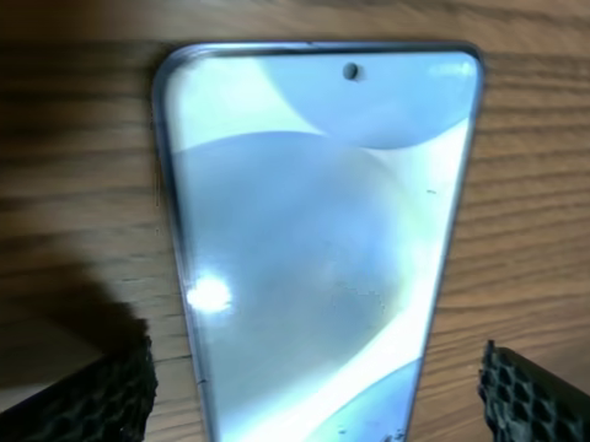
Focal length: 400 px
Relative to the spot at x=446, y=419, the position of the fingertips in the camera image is higher.
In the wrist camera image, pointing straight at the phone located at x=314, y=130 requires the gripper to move up.
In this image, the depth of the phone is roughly 8 cm.
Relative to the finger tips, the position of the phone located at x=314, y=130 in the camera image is higher.
